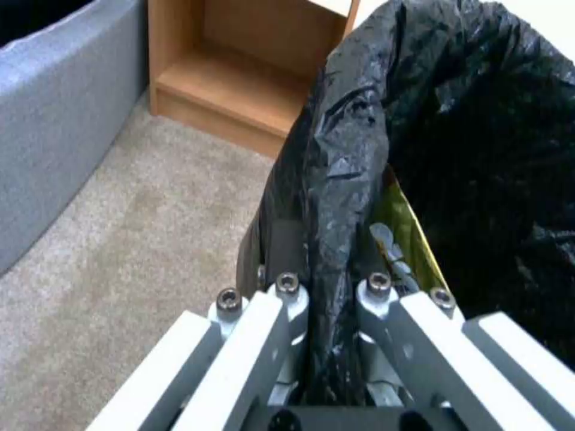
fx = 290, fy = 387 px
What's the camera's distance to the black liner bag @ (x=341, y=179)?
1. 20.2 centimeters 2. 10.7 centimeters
2.
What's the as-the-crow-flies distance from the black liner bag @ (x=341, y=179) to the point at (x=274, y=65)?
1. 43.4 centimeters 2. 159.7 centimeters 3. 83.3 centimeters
3.
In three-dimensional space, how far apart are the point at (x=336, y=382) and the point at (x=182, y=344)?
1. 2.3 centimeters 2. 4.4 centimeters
2.
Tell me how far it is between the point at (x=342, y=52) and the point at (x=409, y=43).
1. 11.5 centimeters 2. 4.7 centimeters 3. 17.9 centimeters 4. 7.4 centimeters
2.
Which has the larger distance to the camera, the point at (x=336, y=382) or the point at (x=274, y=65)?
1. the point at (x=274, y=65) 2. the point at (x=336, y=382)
1.
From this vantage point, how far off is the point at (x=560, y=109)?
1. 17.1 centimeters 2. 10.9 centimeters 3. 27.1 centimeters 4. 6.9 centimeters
1.
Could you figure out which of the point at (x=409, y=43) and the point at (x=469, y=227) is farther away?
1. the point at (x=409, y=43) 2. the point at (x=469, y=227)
2.
